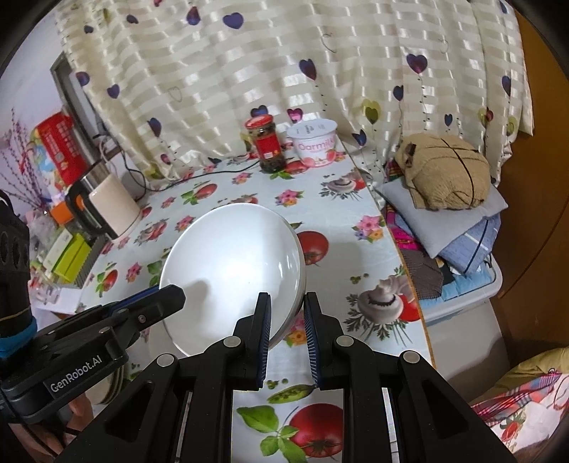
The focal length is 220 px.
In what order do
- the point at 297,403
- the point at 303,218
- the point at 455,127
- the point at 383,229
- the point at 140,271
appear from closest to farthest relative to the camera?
the point at 297,403 → the point at 383,229 → the point at 303,218 → the point at 140,271 → the point at 455,127

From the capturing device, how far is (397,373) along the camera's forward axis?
0.061m

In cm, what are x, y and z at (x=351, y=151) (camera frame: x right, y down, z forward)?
(18.1, -24.4, 53.3)

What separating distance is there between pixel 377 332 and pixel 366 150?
50.6cm

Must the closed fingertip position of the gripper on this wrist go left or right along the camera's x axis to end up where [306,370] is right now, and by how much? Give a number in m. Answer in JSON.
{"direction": "right", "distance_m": 0.024}

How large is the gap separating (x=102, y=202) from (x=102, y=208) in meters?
0.016

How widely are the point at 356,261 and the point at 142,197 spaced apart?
2.501 ft

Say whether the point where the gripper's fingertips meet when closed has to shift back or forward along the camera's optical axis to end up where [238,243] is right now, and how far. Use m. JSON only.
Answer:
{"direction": "forward", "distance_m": 0.040}

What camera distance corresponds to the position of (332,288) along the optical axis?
0.899 feet

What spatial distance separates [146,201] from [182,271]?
650 mm

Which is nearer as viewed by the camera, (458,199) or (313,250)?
(313,250)

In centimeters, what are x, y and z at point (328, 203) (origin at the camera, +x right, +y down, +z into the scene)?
(8.0, -7.1, 38.5)

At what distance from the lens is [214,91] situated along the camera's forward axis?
46.1 cm

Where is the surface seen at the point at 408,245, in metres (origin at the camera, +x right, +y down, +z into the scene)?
(0.352, 0.008, 0.549)

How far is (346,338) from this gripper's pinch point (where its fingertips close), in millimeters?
56

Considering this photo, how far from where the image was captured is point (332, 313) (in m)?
0.252

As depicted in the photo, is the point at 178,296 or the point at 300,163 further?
the point at 300,163

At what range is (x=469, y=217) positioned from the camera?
42.8 centimetres

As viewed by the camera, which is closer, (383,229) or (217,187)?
(383,229)

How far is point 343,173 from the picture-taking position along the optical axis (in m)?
0.432

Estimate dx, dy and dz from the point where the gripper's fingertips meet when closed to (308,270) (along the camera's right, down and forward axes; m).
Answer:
(0.033, 0.003, 0.173)

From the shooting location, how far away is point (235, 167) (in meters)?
0.590

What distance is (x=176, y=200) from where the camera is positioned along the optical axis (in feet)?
1.853

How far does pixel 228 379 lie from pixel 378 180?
0.671m

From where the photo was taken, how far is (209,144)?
56.7cm

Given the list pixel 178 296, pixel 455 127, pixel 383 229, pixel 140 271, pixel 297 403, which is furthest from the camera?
pixel 455 127

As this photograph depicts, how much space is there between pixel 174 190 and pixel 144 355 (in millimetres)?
511
